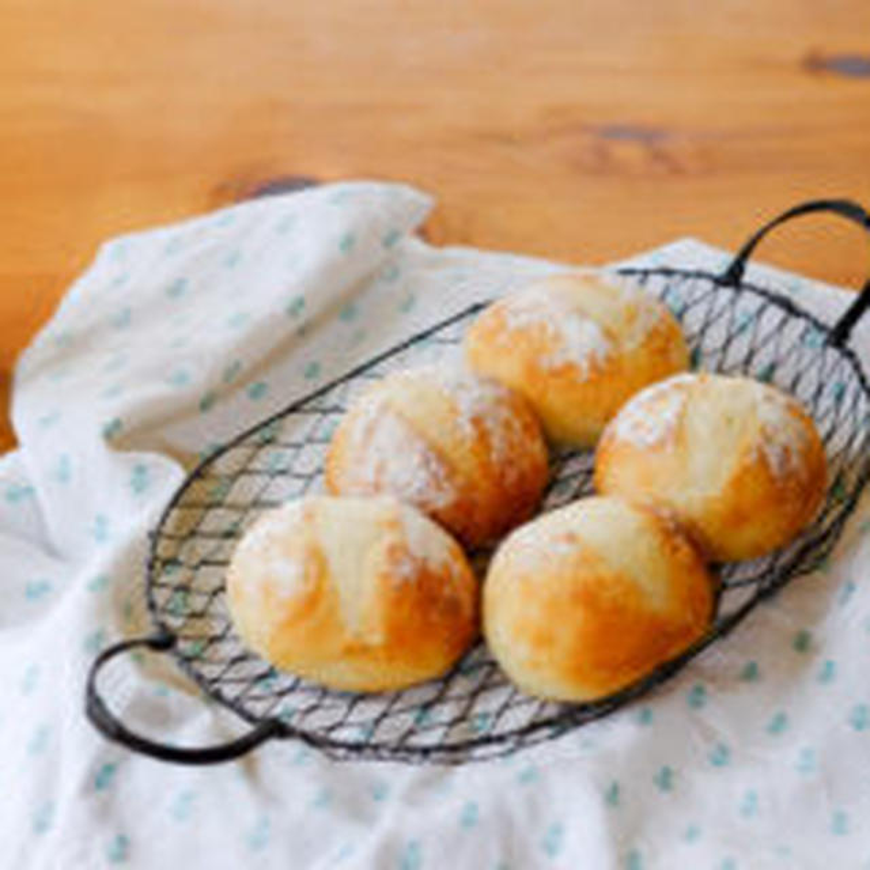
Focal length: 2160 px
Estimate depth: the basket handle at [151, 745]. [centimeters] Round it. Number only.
67

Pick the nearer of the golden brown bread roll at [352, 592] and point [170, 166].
golden brown bread roll at [352, 592]

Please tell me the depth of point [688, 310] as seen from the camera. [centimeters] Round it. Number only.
89

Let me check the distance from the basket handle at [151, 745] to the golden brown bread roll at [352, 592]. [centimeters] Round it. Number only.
9

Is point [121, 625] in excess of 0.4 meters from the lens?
Yes.

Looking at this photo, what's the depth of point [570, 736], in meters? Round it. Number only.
0.73

